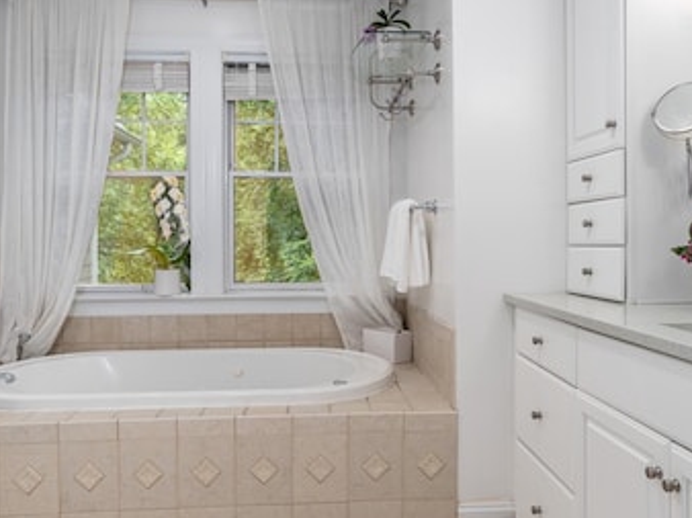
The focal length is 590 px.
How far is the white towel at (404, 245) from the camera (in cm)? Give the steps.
Edges: (405, 198), (404, 293)
True size ≈ 40.3 cm
Apparent size = √((405 − 404)² + (293 − 198)²) = 95 px
Distance from the camera = focal length × true size ÷ apparent size = 590 × 40.3 ÷ 95 = 250.3 cm
